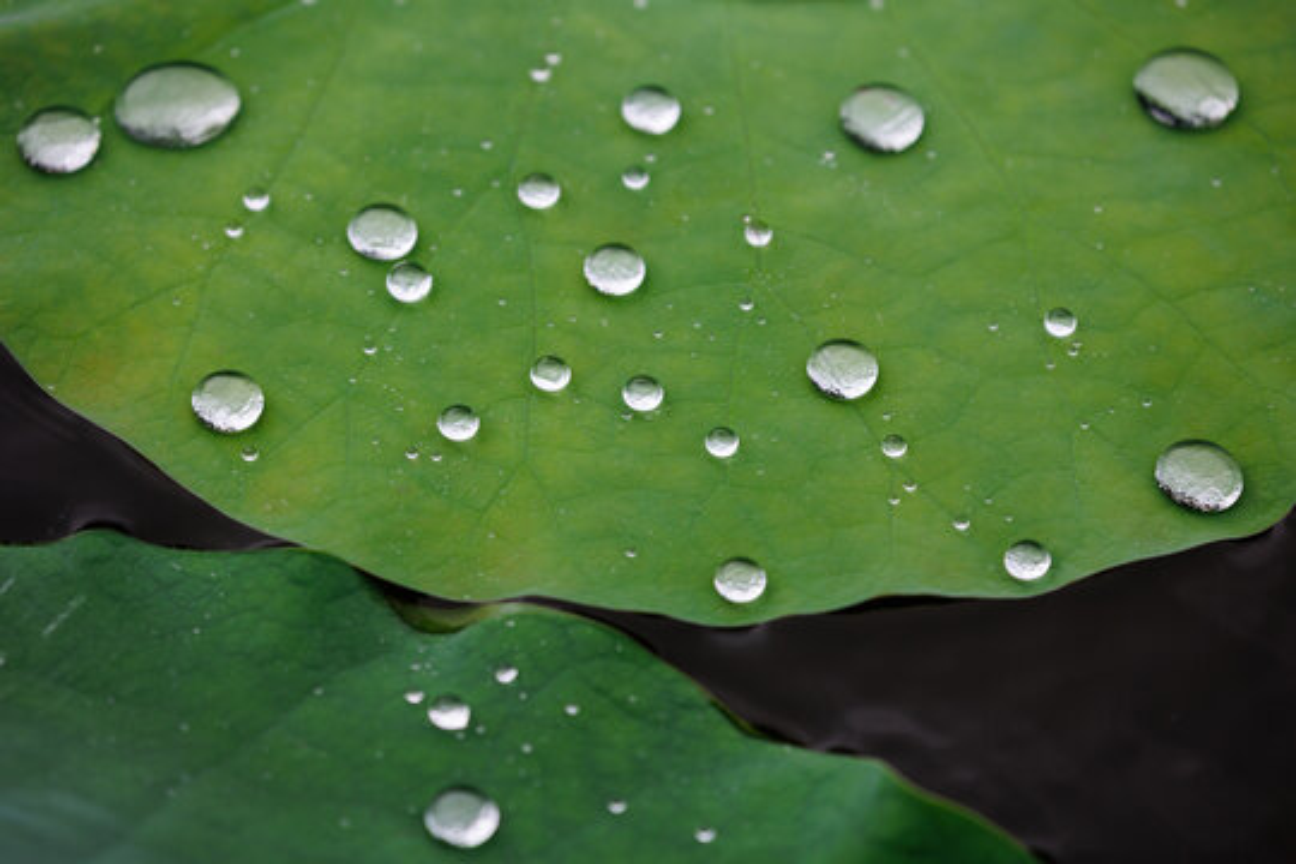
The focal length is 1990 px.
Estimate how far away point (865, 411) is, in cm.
24.8
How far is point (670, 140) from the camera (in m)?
0.259
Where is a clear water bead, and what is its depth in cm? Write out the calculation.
Pixel: (178, 106)
Endpoints: (116, 111), (238, 99)
Span in the image = √((238 - 116)² + (111 - 99)²) = 123 px
True span ≈ 1.6 cm
Depth = focal length × true span / span in the image = 1990 × 1.6 / 123 = 25.9 cm
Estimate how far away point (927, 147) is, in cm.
26.0
